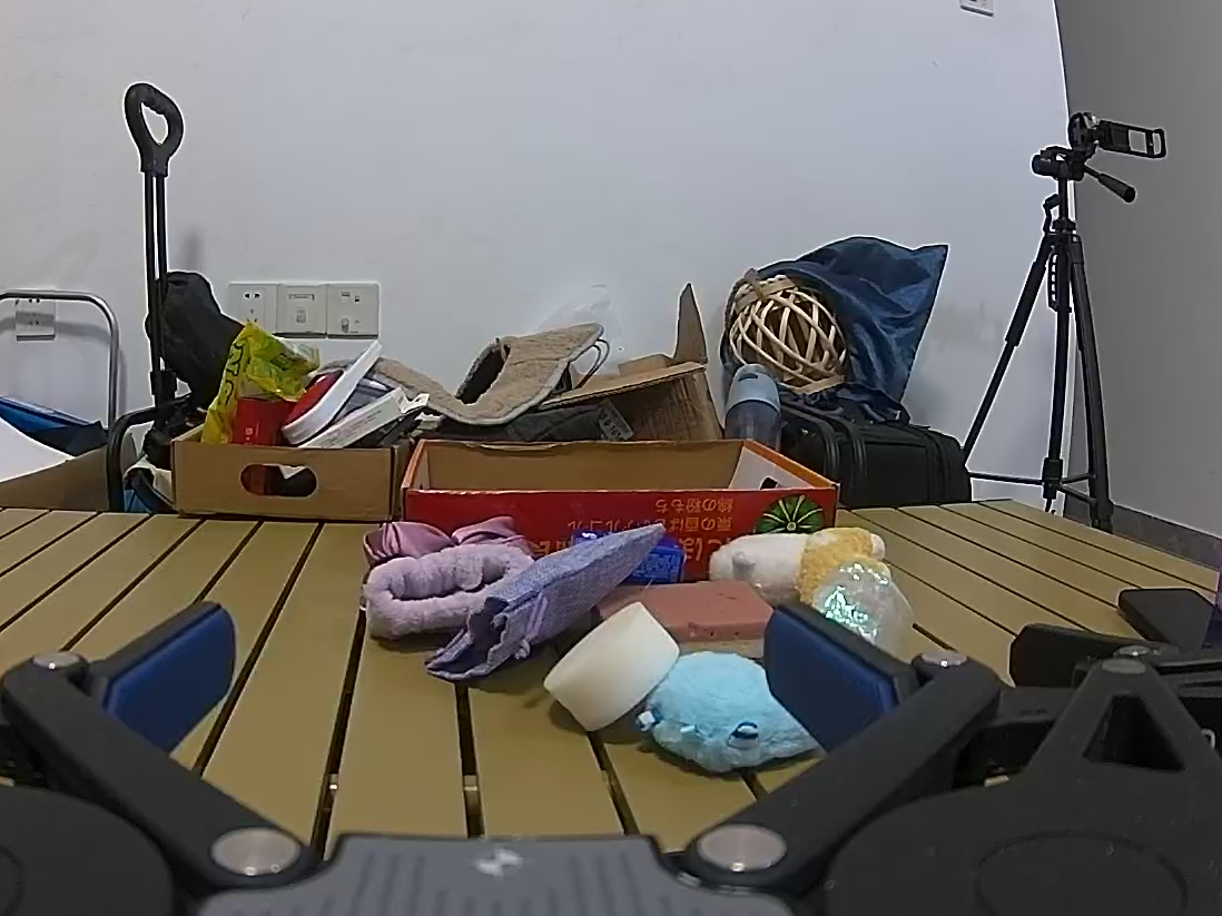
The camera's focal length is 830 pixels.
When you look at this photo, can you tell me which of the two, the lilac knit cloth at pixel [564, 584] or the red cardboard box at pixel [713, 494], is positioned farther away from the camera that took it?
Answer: red cardboard box
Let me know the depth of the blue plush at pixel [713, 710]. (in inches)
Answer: 12.8
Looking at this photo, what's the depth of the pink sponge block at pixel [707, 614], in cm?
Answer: 44.5
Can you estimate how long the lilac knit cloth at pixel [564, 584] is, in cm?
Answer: 15.0
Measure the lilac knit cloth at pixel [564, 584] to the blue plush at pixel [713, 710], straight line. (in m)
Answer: 0.119
